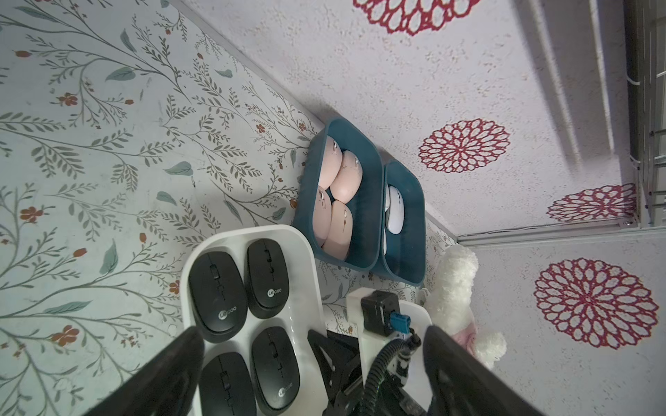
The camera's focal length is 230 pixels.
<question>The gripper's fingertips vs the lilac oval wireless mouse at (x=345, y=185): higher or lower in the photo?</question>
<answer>The gripper's fingertips are lower in the photo.</answer>
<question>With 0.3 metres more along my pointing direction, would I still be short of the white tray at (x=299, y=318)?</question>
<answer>No.</answer>
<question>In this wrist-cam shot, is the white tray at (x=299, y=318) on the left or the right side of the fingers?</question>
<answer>Left, as far as I can tell.</answer>
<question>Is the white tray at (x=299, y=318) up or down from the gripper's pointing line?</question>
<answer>In gripper coordinates, pointing straight at the white tray at (x=299, y=318) requires the gripper to move down.</answer>
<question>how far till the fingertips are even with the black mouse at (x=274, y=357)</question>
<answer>Around 0.119 metres forward.</answer>
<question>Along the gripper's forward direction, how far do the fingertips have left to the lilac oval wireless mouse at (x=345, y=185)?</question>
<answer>0.357 metres more.</answer>
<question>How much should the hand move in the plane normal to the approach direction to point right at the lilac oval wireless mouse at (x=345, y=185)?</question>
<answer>Shift 0.055 metres to the right and 0.082 metres down.</answer>
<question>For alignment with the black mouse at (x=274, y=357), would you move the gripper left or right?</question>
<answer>That's left.</answer>
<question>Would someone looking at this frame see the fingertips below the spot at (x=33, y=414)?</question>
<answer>No.</answer>
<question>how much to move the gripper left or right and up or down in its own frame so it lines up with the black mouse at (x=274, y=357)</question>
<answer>In the gripper frame, pointing the fingers straight at the black mouse at (x=274, y=357) calls for a shift of 0.054 metres to the left and 0.204 metres down.</answer>
